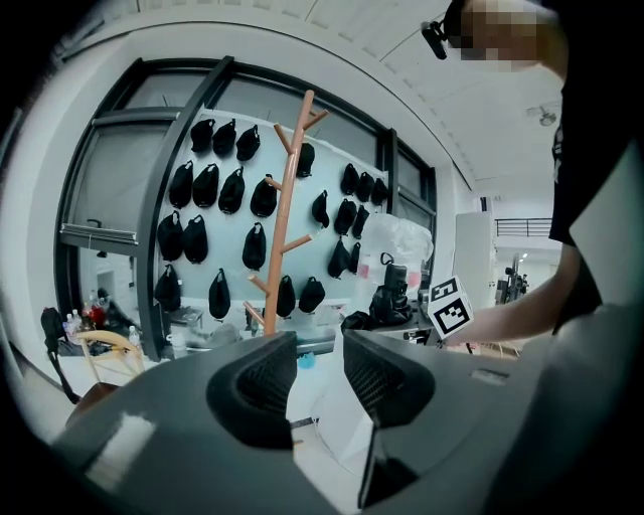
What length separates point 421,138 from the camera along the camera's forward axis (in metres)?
1.31

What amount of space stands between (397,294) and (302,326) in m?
1.00

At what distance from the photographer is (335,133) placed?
1.12 metres

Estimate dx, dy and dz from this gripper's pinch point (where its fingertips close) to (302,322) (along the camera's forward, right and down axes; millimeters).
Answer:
(992, -156, 451)

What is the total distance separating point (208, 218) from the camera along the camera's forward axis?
74.9 cm

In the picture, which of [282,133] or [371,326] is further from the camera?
[282,133]

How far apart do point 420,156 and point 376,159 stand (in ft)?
2.63

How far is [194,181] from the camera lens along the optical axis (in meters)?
0.65

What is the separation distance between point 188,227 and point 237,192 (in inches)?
12.93

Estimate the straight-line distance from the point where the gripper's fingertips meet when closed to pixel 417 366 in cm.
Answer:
7.3

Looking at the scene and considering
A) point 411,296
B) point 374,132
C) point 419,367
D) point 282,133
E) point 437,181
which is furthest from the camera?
point 437,181

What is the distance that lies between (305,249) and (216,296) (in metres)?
0.61

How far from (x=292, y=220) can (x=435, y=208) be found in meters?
1.89

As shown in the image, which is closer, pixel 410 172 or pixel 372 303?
pixel 372 303

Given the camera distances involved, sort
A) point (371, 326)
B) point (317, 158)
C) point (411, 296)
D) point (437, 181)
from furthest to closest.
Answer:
point (437, 181)
point (317, 158)
point (411, 296)
point (371, 326)

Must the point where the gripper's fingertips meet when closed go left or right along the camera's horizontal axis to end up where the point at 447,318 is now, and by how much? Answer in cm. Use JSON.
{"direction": "right", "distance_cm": 19.9}

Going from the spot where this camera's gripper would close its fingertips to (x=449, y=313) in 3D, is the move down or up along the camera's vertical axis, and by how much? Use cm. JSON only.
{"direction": "down", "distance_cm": 3.9}

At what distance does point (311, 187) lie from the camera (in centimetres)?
101.7

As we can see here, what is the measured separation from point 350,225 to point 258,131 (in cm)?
95.0

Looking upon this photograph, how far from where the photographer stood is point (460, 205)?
1.57 metres

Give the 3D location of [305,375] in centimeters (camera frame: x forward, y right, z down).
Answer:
(81.1, -10.3, 75.3)

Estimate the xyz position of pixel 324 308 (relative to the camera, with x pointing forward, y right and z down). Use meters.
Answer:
(1.154, 0.021, 0.407)

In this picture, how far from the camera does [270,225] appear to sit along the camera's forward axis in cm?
91.3

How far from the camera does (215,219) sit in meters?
0.77

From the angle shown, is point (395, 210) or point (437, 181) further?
point (437, 181)

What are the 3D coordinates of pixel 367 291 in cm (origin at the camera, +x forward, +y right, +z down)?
(56.7, 17.8, 13.5)

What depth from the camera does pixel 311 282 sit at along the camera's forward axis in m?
1.02
